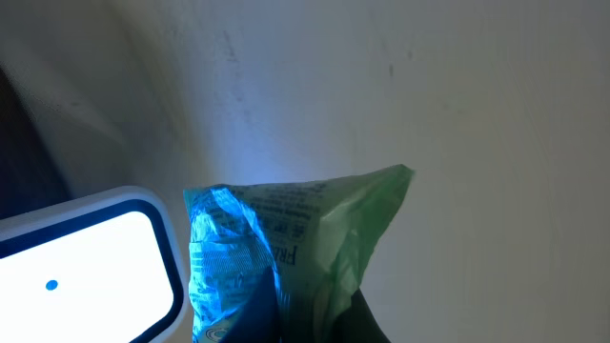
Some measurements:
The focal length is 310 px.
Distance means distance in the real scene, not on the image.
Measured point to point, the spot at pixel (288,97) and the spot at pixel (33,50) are 6 in apart.
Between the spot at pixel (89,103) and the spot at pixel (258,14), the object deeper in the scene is the spot at pixel (89,103).
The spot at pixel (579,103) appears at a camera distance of 6 in.
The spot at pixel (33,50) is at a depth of 7 in.
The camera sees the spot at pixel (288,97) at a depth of 7 in.
